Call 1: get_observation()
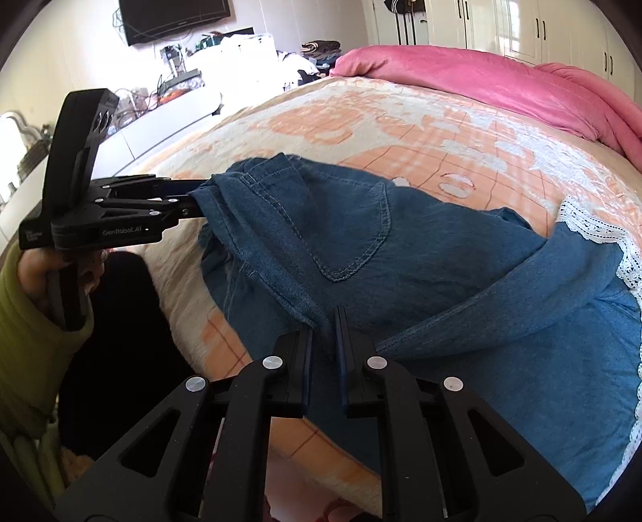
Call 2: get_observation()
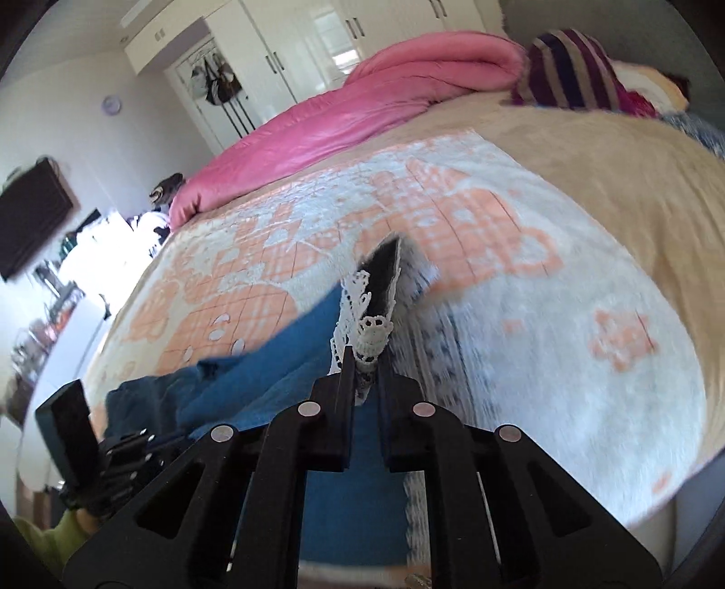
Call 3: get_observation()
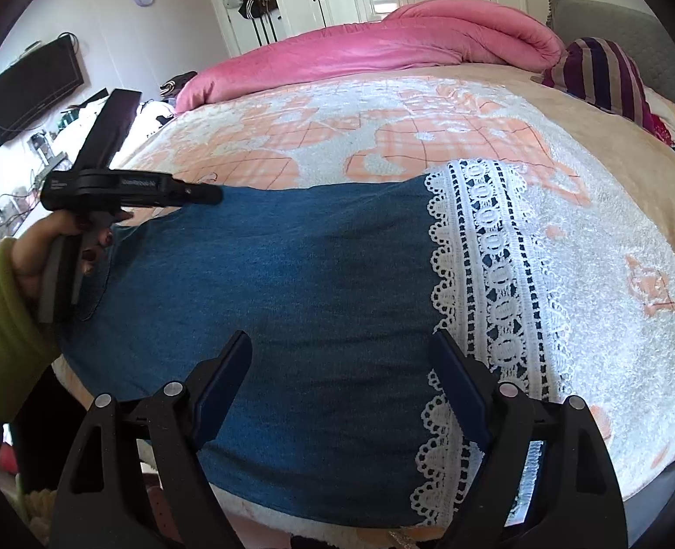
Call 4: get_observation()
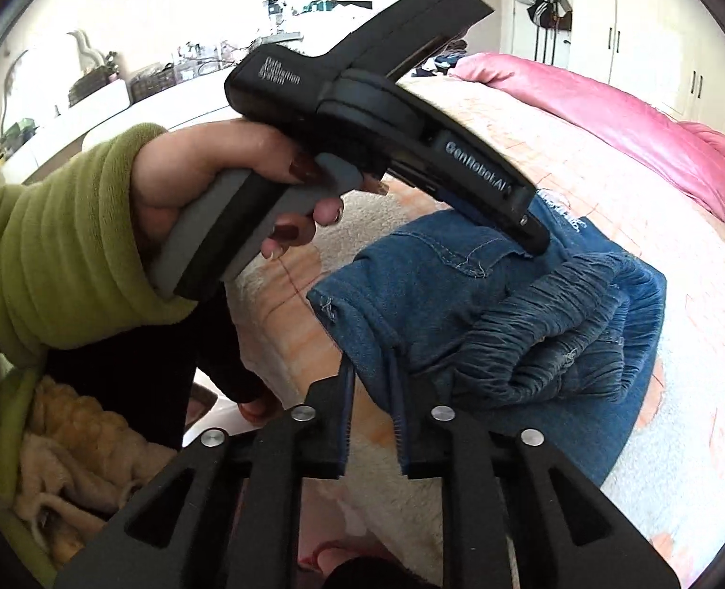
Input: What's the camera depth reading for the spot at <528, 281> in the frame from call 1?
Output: 10.7 cm
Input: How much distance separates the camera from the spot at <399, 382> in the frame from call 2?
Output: 9.4 cm
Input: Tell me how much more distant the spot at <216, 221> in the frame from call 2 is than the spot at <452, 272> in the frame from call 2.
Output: 47.8 cm
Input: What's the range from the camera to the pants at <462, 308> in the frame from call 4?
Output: 13.1 cm
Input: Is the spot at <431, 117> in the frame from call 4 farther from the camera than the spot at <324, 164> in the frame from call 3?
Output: No
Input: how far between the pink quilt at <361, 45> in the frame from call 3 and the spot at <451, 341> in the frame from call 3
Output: 87.3 cm
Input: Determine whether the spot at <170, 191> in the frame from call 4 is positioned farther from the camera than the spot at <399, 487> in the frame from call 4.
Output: No
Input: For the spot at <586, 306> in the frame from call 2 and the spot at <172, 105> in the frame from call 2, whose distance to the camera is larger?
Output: The spot at <172, 105> in the frame from call 2
